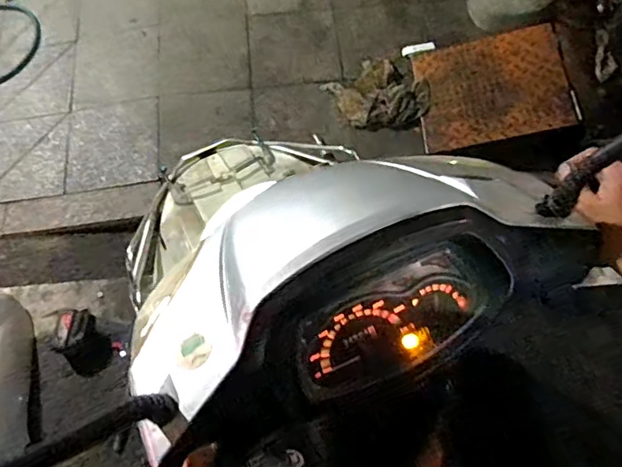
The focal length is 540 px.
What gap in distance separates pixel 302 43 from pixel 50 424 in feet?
4.265

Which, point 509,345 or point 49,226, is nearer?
point 509,345

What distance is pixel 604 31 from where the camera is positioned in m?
1.489

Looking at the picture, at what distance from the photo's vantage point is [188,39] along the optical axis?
1.728 meters

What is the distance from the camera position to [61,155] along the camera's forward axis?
1636 mm

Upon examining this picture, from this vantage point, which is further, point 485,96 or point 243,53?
point 243,53

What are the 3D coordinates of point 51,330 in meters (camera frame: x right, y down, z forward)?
(-0.689, 0.259, 1.426)

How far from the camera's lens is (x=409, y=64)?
169.4cm

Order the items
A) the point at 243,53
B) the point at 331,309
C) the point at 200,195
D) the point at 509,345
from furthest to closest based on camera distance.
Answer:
the point at 243,53 > the point at 200,195 > the point at 509,345 > the point at 331,309

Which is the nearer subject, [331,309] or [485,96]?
[331,309]

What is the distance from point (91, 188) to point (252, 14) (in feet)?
2.488

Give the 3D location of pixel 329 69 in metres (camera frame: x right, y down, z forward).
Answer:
(0.059, -0.512, 1.671)

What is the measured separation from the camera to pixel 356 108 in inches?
63.68

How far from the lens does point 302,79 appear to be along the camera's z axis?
1.659 m

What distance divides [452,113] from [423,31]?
386 millimetres

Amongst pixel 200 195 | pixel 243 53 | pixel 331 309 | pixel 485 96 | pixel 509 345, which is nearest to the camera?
pixel 331 309

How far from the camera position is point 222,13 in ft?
5.793

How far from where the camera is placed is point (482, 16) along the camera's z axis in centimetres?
172.0

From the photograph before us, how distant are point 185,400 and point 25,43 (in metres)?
1.833

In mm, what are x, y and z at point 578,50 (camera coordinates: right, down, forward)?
(756, -516, 1520)

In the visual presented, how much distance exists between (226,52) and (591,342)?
1.398 m

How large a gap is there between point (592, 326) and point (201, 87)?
1.334 metres

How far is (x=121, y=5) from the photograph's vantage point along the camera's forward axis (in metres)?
1.797
